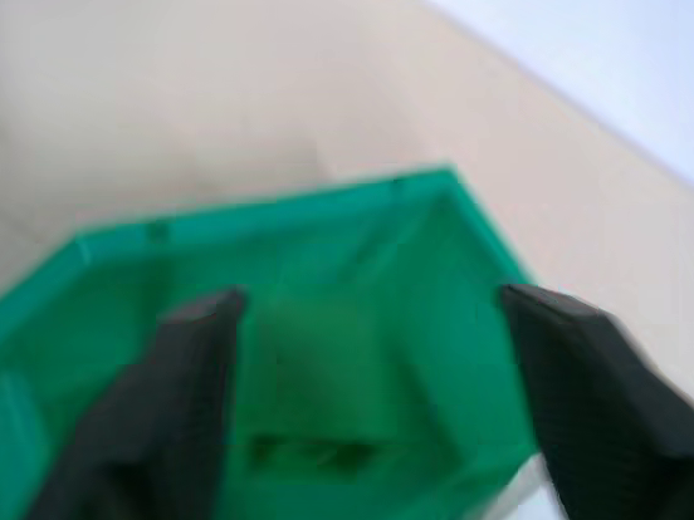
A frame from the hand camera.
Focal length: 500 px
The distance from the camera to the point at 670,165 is 0.48 m.
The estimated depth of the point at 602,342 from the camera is 0.07 m.
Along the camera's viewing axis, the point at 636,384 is 0.06 m out.
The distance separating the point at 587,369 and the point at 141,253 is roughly 0.09 m.
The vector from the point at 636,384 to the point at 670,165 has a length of 0.51 m.
